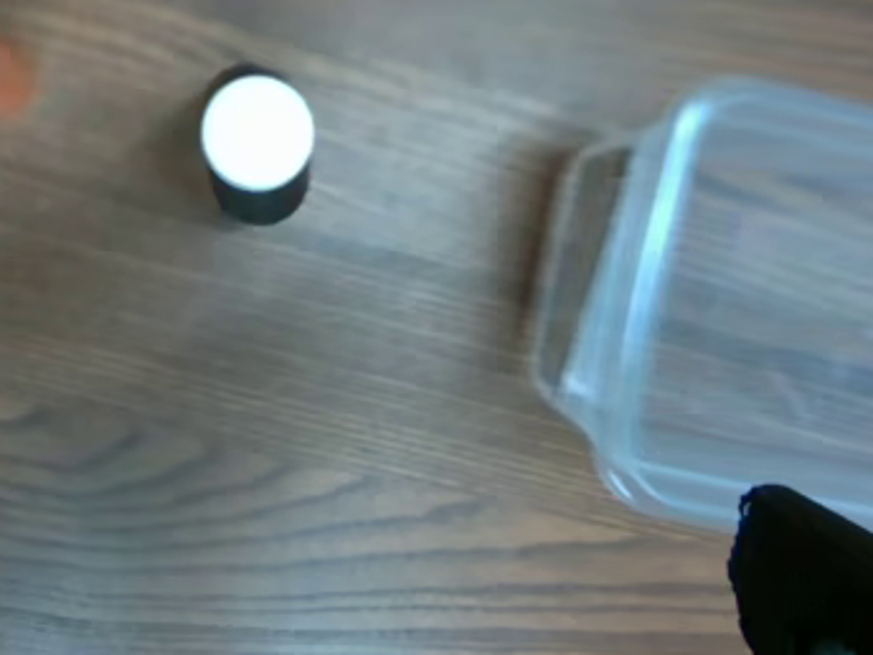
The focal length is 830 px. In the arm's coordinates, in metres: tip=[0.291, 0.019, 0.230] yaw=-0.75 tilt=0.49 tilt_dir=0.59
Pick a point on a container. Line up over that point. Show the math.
Container: at (838, 321)
Going straight down, the gripper lands at: (267, 320)
Gap right in the image ≈ 0.245 m
Gap up in the image ≈ -0.002 m
Image right, in the arm's axes = (cos(yaw), sin(yaw)) = (cos(-0.75), sin(-0.75)) = (0.732, -0.682)
Image up, in the arm's axes = (-sin(yaw), cos(yaw)) = (0.682, 0.732)
Move = gap right × image right + gap up × image up = 0.245 × (0.732, -0.682) + (-0.002) × (0.682, 0.732) = (0.178, -0.169) m
Goal = tip + move = (0.291, 0.019) + (0.178, -0.169) = (0.469, -0.150) m
Distance to move = √(0.178² + (-0.169)²) = 0.245 m
Lined up before moving (within 0.02 m)? 0.245 ≥ 0.02, so no
